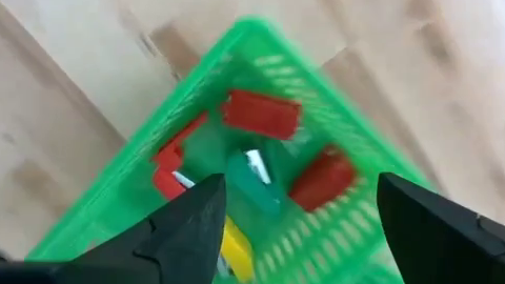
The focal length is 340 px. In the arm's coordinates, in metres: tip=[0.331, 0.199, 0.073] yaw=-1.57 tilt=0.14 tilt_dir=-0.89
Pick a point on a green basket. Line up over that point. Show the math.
Green basket: at (321, 270)
Where the gripper would land: (288, 141)
Offset right in the picture ≈ 0.015 m
Offset up in the picture ≈ -0.065 m
Picture right, in the arm's axes = (cos(yaw), sin(yaw)) = (cos(-1.57), sin(-1.57)) = (0.001, -1.000)
Picture up, in the arm's axes = (-sin(yaw), cos(yaw)) = (1.000, 0.001)
Move = offset right × picture right + offset up × picture up = 0.015 × (0.001, -1.000) + (-0.065) × (1.000, 0.001) = (-0.065, -0.015) m
New position = tip + move = (0.331, 0.199) + (-0.065, -0.015) = (0.266, 0.184) m
Length of the move = √((-0.065)² + (-0.015)²) = 0.067 m
Lined up before moving (within 0.02 m)? 0.067 ≥ 0.02, so no
